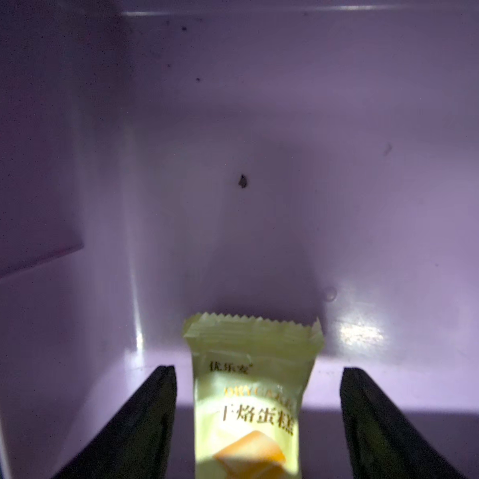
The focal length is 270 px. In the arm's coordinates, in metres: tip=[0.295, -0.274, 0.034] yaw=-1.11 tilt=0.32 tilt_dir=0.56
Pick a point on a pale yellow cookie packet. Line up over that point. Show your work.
Pale yellow cookie packet: pixel (250, 398)
Where the gripper would land: (260, 379)
Error right in the image ≈ -0.003 m
Error up in the image ≈ -0.006 m
Image right, in the arm's axes = (cos(yaw), sin(yaw)) = (cos(-1.11), sin(-1.11)) = (0.445, -0.896)
Image up, in the arm's axes = (-sin(yaw), cos(yaw)) = (0.896, 0.445)
Move = error right × image right + error up × image up = -0.003 × (0.445, -0.896) + (-0.006) × (0.896, 0.445) = (-0.007, 0.000) m
Target = tip + move = (0.295, -0.274) + (-0.007, 0.000) = (0.288, -0.274) m
Distance to move = √((-0.007)² + 0.000²) = 0.007 m
Lined up before moving (within 0.02 m)? 0.007 < 0.02, so yes
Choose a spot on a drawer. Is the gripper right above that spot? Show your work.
Drawer: pixel (419, 206)
Where the gripper would land: (260, 379)
Error right in the image ≈ 0.062 m
Error up in the image ≈ 0.059 m
Image right, in the arm's axes = (cos(yaw), sin(yaw)) = (cos(-1.11), sin(-1.11)) = (0.445, -0.896)
Image up, in the arm's axes = (-sin(yaw), cos(yaw)) = (0.896, 0.445)
Move = error right × image right + error up × image up = 0.062 × (0.445, -0.896) + 0.059 × (0.896, 0.445) = (0.080, -0.029) m
Target = tip + move = (0.295, -0.274) + (0.080, -0.029) = (0.375, -0.303) m
Distance to move = √(0.080² + (-0.029)²) = 0.085 m
Lined up (within 0.02 m)? 0.085 ≥ 0.02, so no
